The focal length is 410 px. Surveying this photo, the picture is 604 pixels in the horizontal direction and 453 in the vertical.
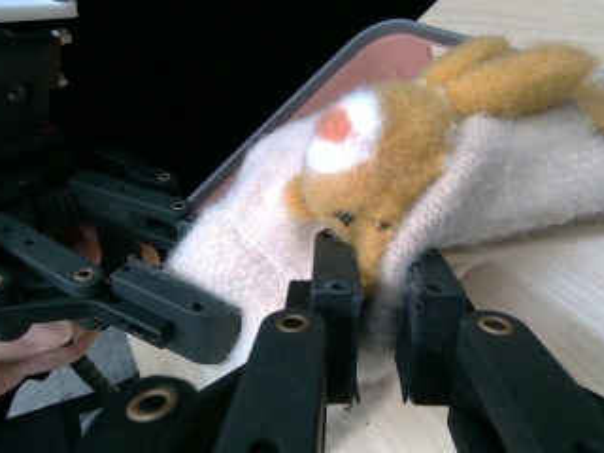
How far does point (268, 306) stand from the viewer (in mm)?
105

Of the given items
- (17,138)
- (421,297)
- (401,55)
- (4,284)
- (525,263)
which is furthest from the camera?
(401,55)

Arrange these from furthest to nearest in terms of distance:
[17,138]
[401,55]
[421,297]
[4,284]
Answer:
1. [401,55]
2. [17,138]
3. [4,284]
4. [421,297]

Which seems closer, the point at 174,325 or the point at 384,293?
the point at 384,293

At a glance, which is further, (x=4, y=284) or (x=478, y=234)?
(x=4, y=284)

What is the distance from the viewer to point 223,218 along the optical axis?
12.1 centimetres

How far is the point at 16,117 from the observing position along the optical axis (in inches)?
6.39

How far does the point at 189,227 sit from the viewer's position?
161mm

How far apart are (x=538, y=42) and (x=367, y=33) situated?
164mm

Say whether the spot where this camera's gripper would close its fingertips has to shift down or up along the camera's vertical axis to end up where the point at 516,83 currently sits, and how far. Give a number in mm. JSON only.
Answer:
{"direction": "up", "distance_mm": 38}

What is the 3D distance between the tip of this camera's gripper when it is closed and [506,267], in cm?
21.1

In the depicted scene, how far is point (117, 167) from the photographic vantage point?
0.175 meters

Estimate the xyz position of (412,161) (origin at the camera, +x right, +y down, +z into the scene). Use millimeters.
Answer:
(24, -14, 86)

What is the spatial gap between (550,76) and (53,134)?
182 millimetres

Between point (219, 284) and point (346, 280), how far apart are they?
0.054 m

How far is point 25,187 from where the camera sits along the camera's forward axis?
0.151m

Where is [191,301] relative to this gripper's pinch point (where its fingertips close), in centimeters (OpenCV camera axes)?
(-4.8, 1.5, 1.2)

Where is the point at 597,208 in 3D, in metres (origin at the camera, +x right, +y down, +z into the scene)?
(0.066, -0.004, 0.087)

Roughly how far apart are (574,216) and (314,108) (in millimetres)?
298

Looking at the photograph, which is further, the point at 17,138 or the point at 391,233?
the point at 17,138

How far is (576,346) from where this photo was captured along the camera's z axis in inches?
9.20

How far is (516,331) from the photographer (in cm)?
6.3

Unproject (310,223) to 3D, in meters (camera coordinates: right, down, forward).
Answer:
(0.002, -0.001, 0.103)

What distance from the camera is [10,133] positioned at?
0.534 feet

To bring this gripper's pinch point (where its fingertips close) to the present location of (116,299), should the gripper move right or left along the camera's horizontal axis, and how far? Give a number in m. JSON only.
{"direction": "left", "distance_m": 0.073}

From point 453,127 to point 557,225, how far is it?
0.110 feet
